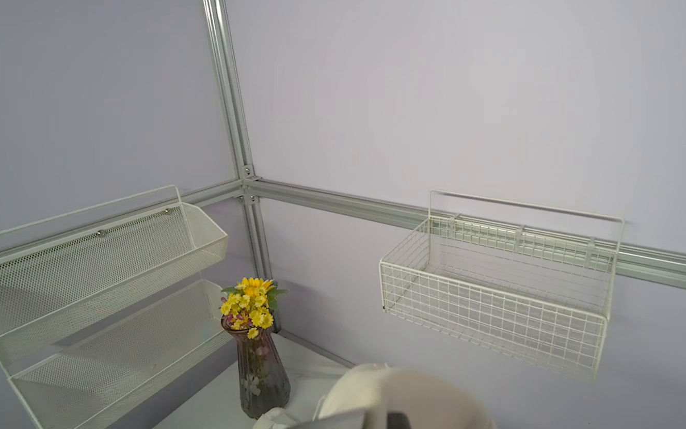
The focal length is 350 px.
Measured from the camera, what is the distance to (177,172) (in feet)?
2.465

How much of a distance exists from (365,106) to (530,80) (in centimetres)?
26.3

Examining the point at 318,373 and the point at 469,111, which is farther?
the point at 318,373

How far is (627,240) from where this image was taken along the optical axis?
1.316ft

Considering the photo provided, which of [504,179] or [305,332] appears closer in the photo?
[504,179]

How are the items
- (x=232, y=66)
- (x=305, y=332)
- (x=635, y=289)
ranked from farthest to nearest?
1. (x=305, y=332)
2. (x=232, y=66)
3. (x=635, y=289)

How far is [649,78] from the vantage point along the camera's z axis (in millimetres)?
350

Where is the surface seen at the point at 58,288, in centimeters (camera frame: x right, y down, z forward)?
(-45.1, 11.3, 60.1)

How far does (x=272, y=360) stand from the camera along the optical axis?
70.0cm

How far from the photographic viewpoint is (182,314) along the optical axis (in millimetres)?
760

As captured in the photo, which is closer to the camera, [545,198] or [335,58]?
[545,198]

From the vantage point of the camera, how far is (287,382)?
2.445 feet

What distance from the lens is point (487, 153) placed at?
48.5cm

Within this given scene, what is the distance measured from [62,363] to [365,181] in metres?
0.584

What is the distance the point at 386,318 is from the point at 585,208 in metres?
0.434

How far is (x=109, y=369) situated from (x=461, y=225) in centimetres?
67.3

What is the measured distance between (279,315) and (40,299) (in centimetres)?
51.9

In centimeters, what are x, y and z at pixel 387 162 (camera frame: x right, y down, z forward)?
(8.1, -8.3, 60.0)

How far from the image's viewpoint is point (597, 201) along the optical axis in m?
0.411

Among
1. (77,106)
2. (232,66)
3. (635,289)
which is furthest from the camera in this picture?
(232,66)

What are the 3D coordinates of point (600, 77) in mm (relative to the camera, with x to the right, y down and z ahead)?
(297, -146, 378)

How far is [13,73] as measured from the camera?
55.6 cm

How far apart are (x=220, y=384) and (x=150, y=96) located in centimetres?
58.6
